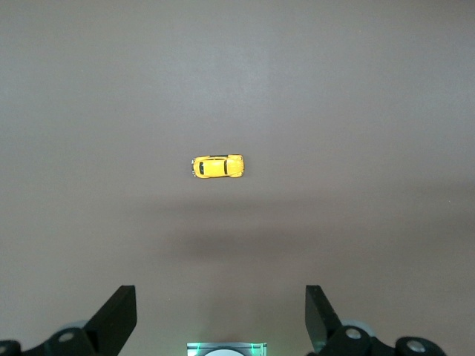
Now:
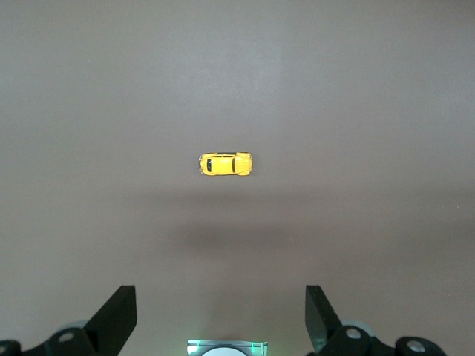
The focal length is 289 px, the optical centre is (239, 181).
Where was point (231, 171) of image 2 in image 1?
[223, 173]
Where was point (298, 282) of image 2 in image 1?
[295, 282]
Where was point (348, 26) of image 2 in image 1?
[332, 28]
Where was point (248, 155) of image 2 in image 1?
[239, 157]
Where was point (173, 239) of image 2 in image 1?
[169, 243]
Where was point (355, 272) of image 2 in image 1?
[351, 270]
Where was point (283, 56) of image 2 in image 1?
[270, 60]
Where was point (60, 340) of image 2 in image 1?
on the gripper
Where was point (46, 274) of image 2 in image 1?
[46, 281]
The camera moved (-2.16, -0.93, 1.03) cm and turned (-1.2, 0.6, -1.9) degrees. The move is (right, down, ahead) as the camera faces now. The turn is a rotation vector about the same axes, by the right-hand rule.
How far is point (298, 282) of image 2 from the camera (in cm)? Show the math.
In image 1: (295, 282)
Lens distortion: small
Corrected for the turn = (295, 282) rotated by (1.2, -0.6, 1.9) degrees = (288, 277)
Parallax in x = 288 − 298 = -10 px
Pixels from centre = 288 − 239 = 49 px
Depth = (focal length × move right − pixels from centre × move ahead) / parallax = (289 × (-2.16) − 49 × 1.03) / (-10) = (-624.24 − 50.47) / (-10) = -674.71 / (-10) = 67.5 cm
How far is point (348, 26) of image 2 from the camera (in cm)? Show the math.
In image 1: (332, 28)
Lens distortion: small
Corrected for the turn = (332, 28) rotated by (1.2, -0.6, 1.9) degrees = (335, 24)
Parallax in x = 335 − 348 = -13 px
Pixels from centre = 335 − 239 = 96 px
Depth = (focal length × move right − pixels from centre × move ahead) / parallax = (289 × (-2.16) − 96 × 1.03) / (-13) = (-624.24 − 98.88) / (-13) = -723.12 / (-13) = 55.6 cm
